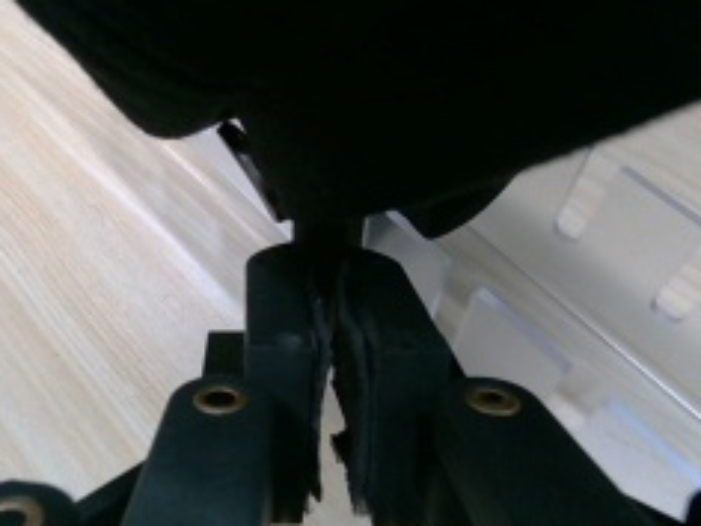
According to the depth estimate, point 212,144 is 27.1 cm from the camera.
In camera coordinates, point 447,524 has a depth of 7.7 cm.
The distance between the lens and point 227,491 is 5.9 cm.
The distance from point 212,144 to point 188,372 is 10.4 cm.
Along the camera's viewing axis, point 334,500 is 20.3 cm out.
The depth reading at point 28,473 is 19.3 cm.
